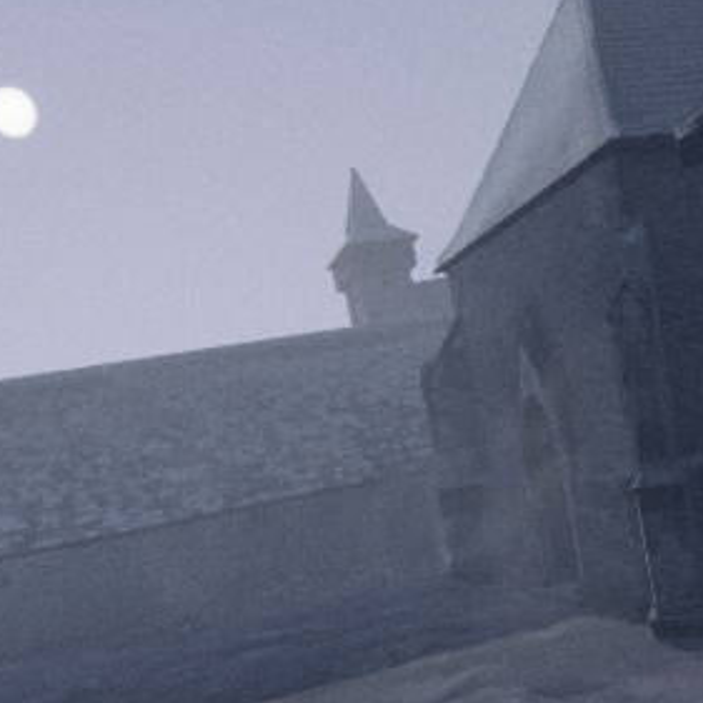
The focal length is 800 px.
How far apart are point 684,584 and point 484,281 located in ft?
27.4

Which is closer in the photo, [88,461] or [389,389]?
[88,461]

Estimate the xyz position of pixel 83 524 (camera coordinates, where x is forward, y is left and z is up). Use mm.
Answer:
(24125, 8303, -5420)

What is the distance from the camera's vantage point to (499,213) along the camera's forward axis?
1700 centimetres

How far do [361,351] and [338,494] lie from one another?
27.4 feet

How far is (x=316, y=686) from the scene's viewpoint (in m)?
12.5

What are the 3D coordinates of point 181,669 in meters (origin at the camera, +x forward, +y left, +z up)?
(15.78, 3.58, -6.67)

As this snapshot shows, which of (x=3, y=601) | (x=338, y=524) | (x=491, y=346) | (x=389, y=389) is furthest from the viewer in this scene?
(x=389, y=389)

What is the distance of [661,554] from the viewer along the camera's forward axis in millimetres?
11569

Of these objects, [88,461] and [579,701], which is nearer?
[579,701]

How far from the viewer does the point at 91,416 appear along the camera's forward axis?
28537 millimetres

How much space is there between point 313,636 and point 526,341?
25.0ft

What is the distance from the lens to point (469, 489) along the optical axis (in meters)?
18.9

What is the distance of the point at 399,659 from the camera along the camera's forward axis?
13.3 meters

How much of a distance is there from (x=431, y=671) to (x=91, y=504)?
15.9 meters

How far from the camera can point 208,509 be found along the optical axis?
24841mm

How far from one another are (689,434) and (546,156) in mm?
5941

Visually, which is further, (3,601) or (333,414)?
(333,414)

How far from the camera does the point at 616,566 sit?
13.7 meters

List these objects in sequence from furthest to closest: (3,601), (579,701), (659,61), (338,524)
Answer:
(338,524) > (3,601) > (659,61) > (579,701)

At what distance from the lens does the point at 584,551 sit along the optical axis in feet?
48.0

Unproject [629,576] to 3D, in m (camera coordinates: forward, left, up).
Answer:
(13.32, -4.78, -3.91)

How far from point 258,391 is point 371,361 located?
16.0 ft
